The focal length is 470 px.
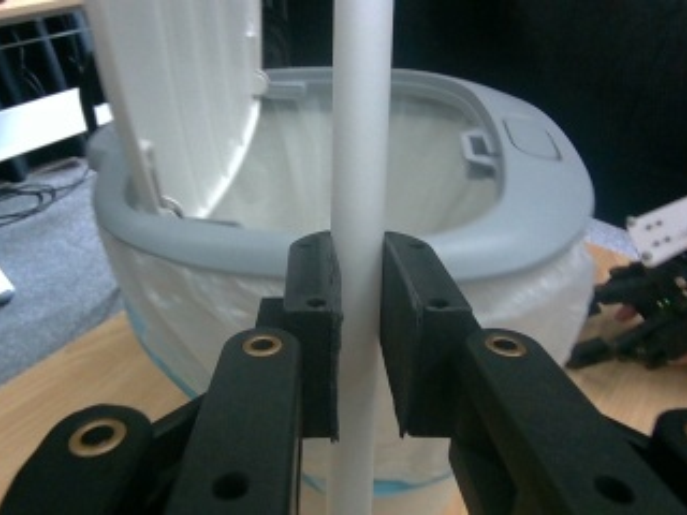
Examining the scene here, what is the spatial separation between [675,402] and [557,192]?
32.4 centimetres

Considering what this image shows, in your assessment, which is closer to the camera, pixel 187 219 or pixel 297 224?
pixel 187 219

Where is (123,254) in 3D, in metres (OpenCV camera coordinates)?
(-0.081, -0.001, 0.166)

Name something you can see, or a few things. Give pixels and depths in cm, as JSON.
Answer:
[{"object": "rod", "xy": [361, 127], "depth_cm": 9.8}]

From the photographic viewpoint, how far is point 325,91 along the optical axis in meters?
0.289

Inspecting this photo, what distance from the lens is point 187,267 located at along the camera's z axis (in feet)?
0.505

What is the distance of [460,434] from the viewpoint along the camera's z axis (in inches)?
3.14

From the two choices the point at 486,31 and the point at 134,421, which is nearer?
the point at 134,421

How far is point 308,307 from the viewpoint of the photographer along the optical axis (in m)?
0.080

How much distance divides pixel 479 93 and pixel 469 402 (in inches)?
8.49

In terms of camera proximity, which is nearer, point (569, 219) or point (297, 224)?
point (569, 219)

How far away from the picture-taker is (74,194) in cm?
174.9

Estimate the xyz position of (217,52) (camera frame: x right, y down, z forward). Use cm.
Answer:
(-6.1, -9.9, 22.2)

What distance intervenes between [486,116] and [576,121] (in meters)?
1.218

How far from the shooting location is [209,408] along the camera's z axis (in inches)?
2.33

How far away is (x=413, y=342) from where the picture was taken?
80 millimetres

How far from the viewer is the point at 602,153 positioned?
50.59 inches

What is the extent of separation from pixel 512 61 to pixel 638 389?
1.113 m
